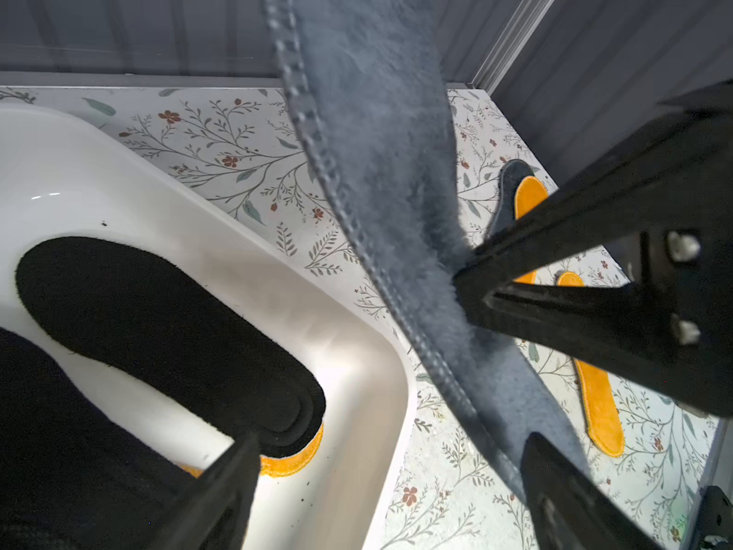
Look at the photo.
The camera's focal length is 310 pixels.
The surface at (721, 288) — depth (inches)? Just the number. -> 2.2
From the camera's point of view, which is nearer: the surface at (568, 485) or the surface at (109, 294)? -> surface at (568, 485)
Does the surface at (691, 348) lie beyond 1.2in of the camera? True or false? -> true
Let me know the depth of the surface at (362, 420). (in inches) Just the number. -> 10.1
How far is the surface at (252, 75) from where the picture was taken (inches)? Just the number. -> 17.8
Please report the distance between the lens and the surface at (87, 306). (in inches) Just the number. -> 9.0
